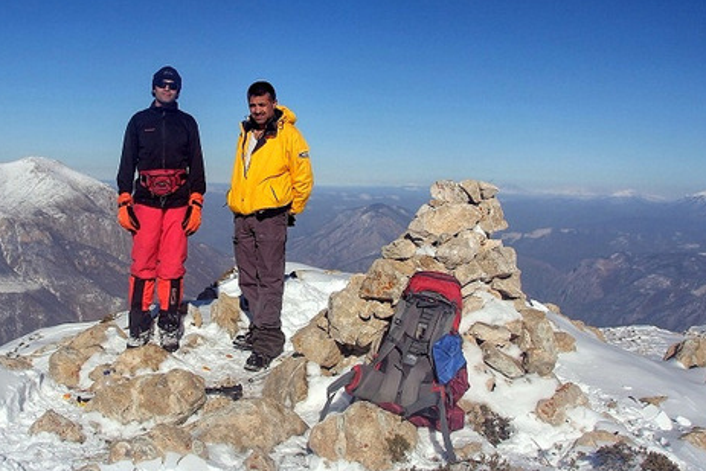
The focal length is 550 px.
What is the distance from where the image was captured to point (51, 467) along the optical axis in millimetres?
6009

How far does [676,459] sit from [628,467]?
124 centimetres

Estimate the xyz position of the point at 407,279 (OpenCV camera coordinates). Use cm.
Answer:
(88, 74, 983)

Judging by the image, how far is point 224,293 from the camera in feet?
39.2

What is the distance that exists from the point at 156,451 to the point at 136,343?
12.5 ft

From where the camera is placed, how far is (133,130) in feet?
28.6

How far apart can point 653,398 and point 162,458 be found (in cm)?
713

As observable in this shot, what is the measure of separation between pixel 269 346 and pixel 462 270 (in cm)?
373

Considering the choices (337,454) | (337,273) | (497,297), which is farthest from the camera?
(337,273)

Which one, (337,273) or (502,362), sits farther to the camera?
(337,273)

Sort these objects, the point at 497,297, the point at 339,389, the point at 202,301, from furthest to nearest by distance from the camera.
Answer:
1. the point at 202,301
2. the point at 497,297
3. the point at 339,389

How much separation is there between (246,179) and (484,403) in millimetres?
4907

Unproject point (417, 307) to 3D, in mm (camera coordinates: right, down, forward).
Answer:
(835, 979, 8003)

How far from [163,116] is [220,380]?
4.50 m

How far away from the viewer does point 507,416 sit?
7830 mm

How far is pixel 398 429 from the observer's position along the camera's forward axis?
670cm

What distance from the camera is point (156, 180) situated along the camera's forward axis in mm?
8811

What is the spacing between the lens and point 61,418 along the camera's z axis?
692 centimetres

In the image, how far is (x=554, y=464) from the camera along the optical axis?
691 cm

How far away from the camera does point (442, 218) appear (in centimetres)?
1076

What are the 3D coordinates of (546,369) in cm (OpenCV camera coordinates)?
(269, 189, 862)

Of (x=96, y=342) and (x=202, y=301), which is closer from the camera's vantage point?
(x=96, y=342)
